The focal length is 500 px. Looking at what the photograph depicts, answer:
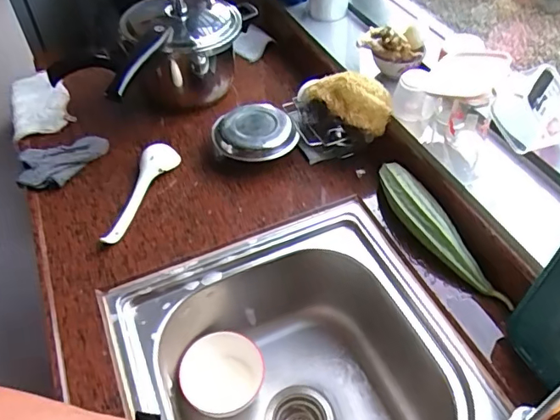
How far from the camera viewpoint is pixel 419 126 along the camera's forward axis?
86.1cm

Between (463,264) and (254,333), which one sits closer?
(463,264)

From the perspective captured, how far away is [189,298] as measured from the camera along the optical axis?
763 mm

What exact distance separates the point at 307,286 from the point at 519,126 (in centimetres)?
41.5

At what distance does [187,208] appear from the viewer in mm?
832

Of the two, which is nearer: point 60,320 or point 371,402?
point 60,320

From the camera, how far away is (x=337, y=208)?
824 mm

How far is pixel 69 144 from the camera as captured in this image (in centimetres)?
90.4

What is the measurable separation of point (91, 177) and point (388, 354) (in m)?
0.591

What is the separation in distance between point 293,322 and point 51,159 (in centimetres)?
51.2

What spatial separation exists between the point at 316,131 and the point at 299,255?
0.236 metres

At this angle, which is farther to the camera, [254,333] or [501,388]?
[254,333]

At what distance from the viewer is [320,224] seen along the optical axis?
2.684ft

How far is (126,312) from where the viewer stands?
0.731m

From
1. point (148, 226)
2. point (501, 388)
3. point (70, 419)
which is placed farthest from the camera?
point (148, 226)

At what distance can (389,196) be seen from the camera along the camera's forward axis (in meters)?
0.822

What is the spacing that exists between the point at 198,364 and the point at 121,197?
0.301 metres

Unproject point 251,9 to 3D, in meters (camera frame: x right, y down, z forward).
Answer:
(-0.057, -0.400, 0.994)

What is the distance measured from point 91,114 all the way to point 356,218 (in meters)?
0.647

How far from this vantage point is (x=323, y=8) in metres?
1.067

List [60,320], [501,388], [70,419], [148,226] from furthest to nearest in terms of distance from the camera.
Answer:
[148,226], [60,320], [501,388], [70,419]

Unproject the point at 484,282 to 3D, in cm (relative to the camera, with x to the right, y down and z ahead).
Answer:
(28.5, 10.2, 69.5)

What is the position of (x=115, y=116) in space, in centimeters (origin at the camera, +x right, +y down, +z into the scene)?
(-35.3, -20.1, 108.4)
